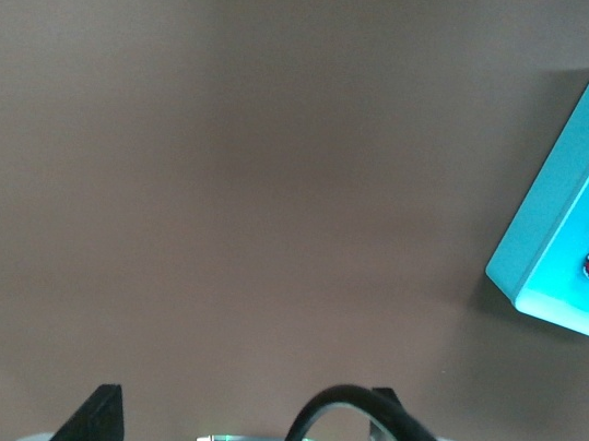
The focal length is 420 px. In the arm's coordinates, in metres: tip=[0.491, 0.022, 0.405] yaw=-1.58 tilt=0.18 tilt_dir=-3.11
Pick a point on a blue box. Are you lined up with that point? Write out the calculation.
Blue box: at (585, 157)
Spot straight below the gripper: (263, 206)
Offset right in the picture ≈ 0.326 m
Offset up in the picture ≈ 0.062 m
Picture right, in the arm's axes = (cos(yaw), sin(yaw)) = (cos(-1.58), sin(-1.58)) = (-0.009, -1.000)
Picture up, in the arm's axes = (-sin(yaw), cos(yaw)) = (1.000, -0.009)
Move = offset right × picture right + offset up × picture up = 0.326 × (-0.009, -1.000) + 0.062 × (1.000, -0.009) = (0.059, -0.327) m
Goal = tip + move = (0.491, 0.022) + (0.059, -0.327) = (0.550, -0.305) m
Length of the move = √(0.059² + (-0.327)²) = 0.332 m
Lined up (within 0.02 m)? 0.332 ≥ 0.02, so no
